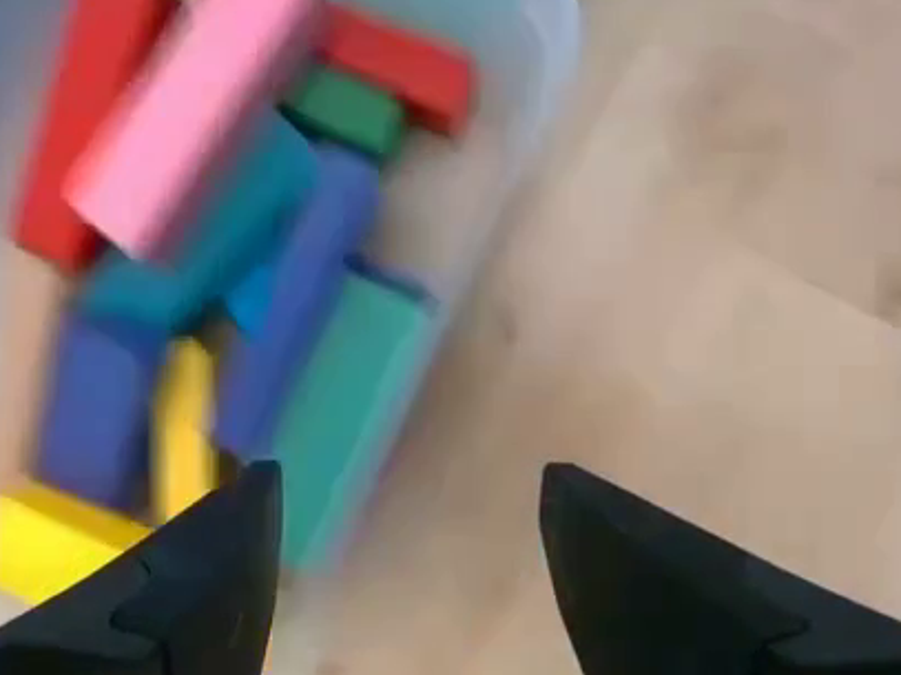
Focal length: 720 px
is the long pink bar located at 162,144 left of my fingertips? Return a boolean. true
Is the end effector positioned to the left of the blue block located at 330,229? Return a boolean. false
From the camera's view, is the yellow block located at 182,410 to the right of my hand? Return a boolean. false
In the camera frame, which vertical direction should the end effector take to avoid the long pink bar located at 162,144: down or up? down
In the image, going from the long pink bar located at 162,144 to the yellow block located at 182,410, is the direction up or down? down
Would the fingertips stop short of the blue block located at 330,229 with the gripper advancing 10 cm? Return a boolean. false
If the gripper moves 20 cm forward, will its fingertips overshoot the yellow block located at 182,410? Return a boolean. true
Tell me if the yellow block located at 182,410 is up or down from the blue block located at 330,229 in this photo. down
